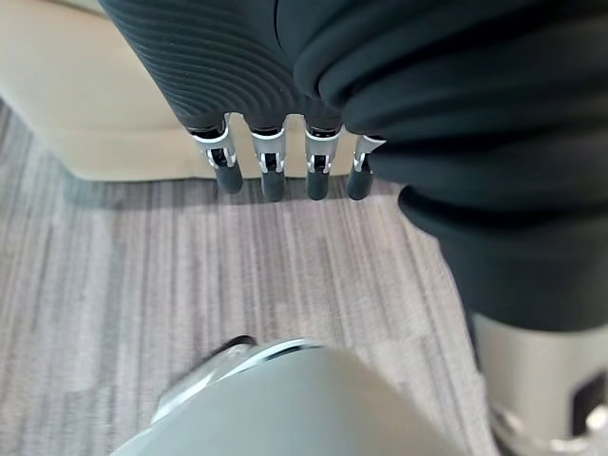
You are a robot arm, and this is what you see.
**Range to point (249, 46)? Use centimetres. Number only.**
7.2

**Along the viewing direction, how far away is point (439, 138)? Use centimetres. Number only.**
6.5

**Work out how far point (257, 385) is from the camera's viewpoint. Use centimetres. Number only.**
18.2

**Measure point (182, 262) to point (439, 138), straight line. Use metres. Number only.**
0.594

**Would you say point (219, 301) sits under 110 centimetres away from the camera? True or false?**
True

